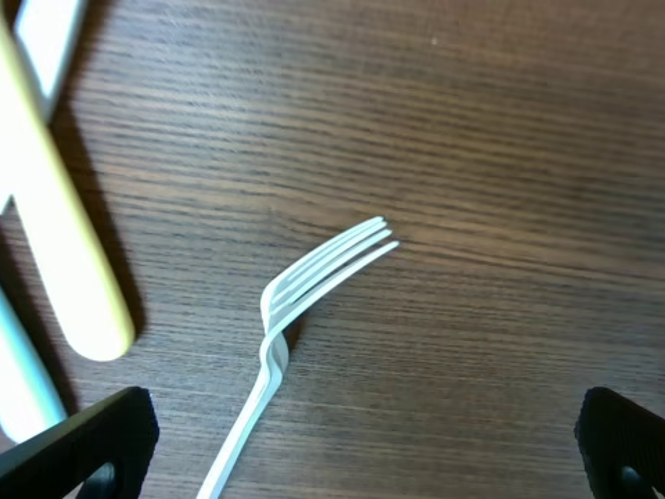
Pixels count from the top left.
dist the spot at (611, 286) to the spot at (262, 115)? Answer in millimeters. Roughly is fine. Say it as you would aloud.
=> one hundred sixteen millimetres
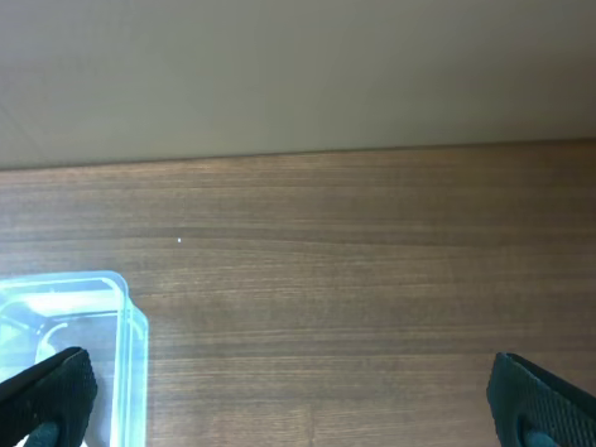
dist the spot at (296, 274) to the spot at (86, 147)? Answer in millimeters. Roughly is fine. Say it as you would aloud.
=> two hundred eighty-two millimetres
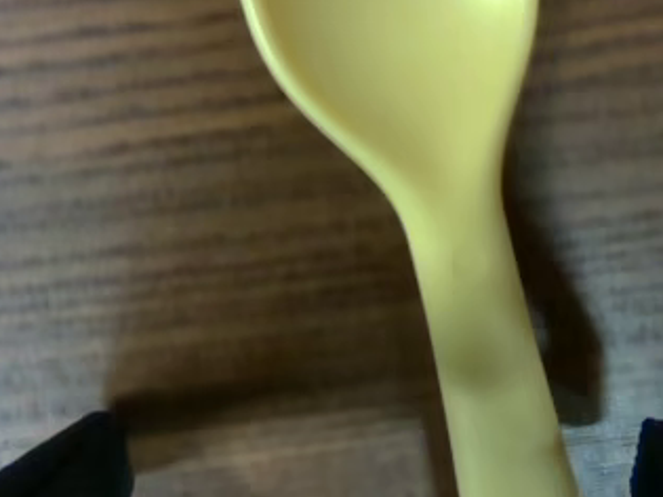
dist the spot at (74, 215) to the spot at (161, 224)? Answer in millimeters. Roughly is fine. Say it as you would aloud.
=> eleven millimetres
